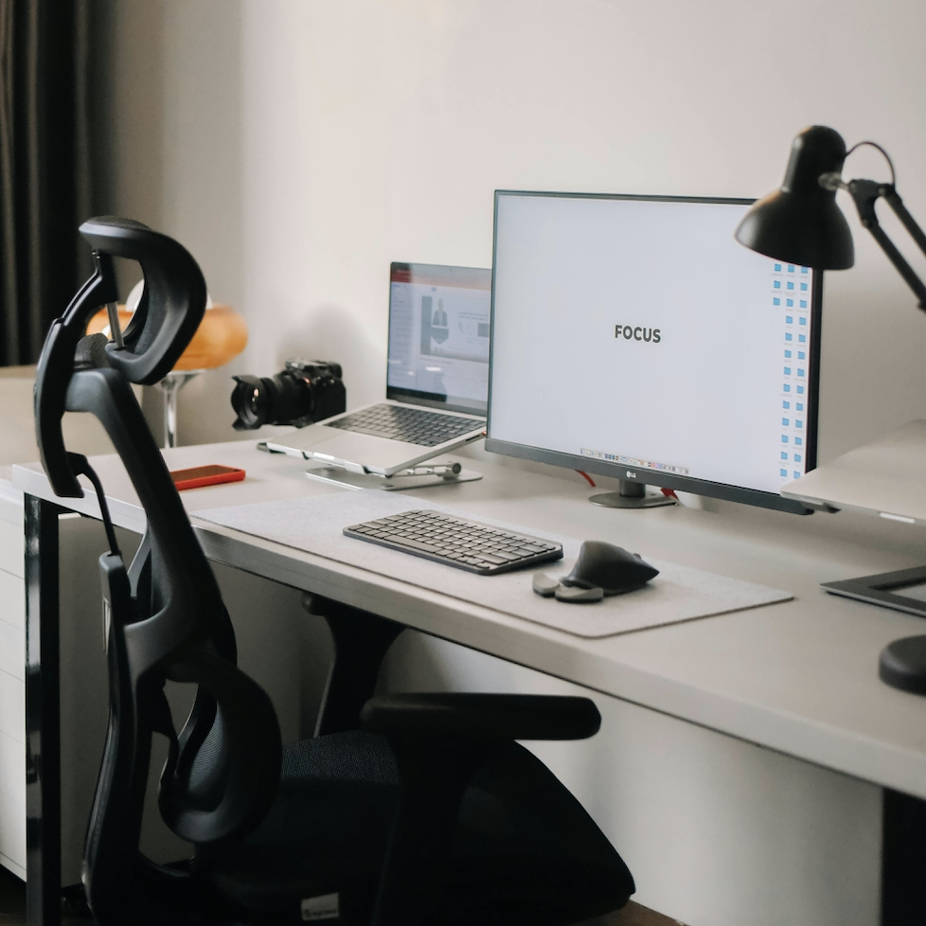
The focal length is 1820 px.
Under 100 cm from the camera, the spot at [700, 646]?
=> No.
ok so the spot at [581, 133] and the wireless keyboard at [455, 541], which one is further away from the camera in this shot
=> The spot at [581, 133].
Guess how far the monitor stand is from the lens.
=> 253 cm.
